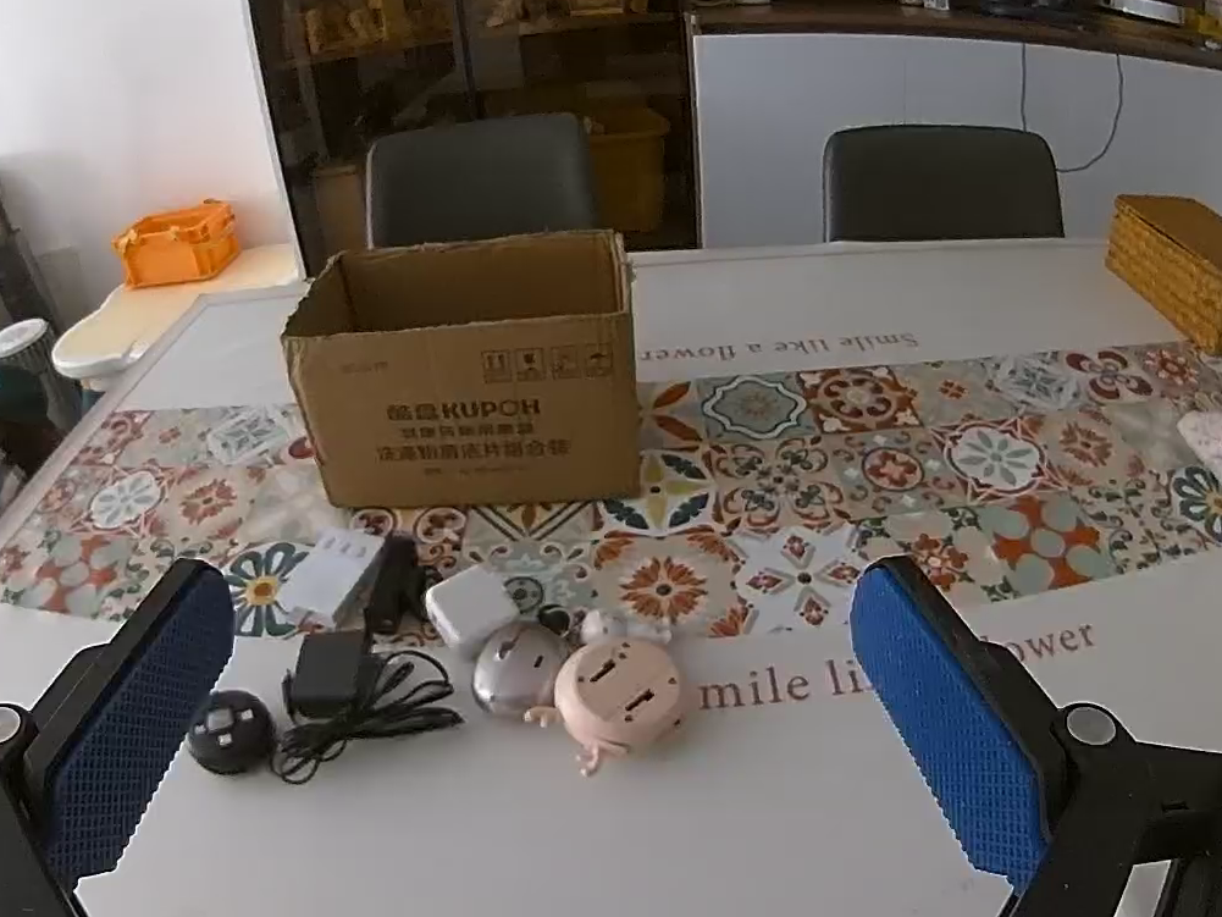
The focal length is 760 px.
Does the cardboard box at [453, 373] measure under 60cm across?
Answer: Yes.
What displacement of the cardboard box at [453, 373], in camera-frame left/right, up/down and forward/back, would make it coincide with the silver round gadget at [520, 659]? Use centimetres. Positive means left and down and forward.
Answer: [-4.5, 15.3, -9.6]
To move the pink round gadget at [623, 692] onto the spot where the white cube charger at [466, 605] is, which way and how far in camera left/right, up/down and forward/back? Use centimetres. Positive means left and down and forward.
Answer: [8.4, -2.5, 6.8]
